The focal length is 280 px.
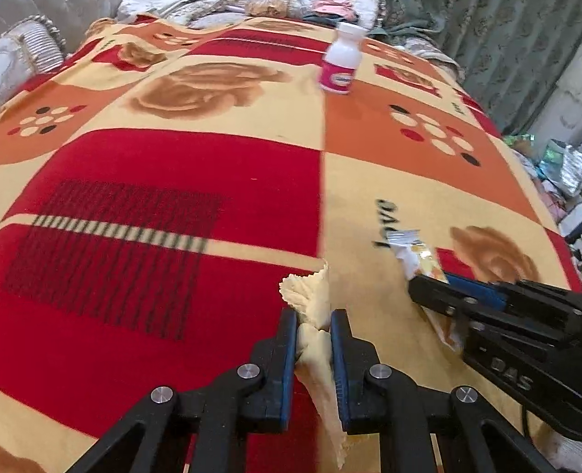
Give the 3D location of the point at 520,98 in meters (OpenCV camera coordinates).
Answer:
(1.730, -1.107, 1.451)

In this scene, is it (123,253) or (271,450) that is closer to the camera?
(271,450)

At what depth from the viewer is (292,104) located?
302 millimetres

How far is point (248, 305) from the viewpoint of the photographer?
0.502ft

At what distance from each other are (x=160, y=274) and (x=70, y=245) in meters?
0.076

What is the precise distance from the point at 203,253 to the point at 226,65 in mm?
326

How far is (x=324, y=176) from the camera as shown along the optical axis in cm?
23.3

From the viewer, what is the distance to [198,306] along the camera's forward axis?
14.7 cm

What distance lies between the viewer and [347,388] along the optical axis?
0.227 feet

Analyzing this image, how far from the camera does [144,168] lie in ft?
0.666

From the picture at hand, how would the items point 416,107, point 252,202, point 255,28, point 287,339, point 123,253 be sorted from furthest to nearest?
point 255,28 → point 416,107 → point 252,202 → point 123,253 → point 287,339

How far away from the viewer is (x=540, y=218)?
0.293 meters

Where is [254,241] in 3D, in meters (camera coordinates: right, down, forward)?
(-0.023, 0.003, 0.180)

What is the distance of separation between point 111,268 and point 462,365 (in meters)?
0.235

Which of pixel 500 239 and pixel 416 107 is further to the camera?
pixel 416 107

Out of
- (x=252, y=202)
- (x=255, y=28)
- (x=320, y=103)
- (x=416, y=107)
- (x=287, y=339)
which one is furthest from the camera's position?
(x=255, y=28)

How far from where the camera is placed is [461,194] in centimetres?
26.4

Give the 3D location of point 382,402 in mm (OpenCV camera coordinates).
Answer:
(24, 45, 65)

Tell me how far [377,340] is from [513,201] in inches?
12.05

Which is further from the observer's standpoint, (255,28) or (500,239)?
(255,28)

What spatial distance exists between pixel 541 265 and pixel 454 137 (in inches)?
8.94

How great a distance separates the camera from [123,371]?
0.115m

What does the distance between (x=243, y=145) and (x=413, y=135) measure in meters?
0.218
